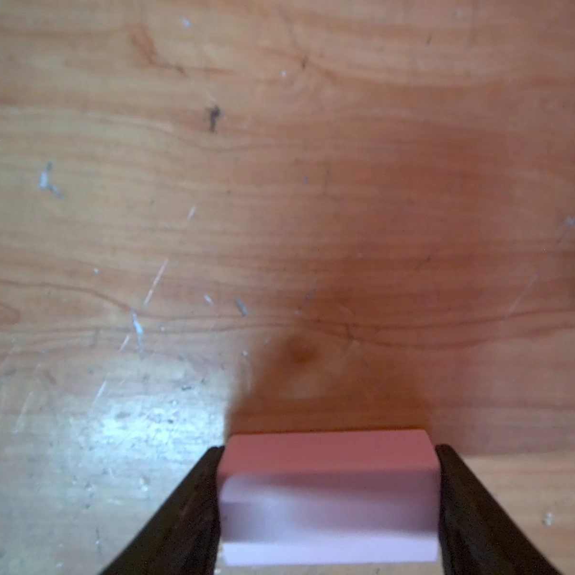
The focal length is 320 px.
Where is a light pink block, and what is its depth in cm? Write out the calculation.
Pixel: (322, 498)
Edge pixels: (219, 500), (439, 495)
Span in pixels = √((439 - 219)² + (500 - 495)²) = 220 px
Real span ≈ 5.6 cm
Depth = focal length · real span / span in pixels = 320 · 5.6 / 220 = 8.1 cm
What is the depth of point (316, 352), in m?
0.097
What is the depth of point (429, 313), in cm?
9.5
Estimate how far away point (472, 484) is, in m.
0.077
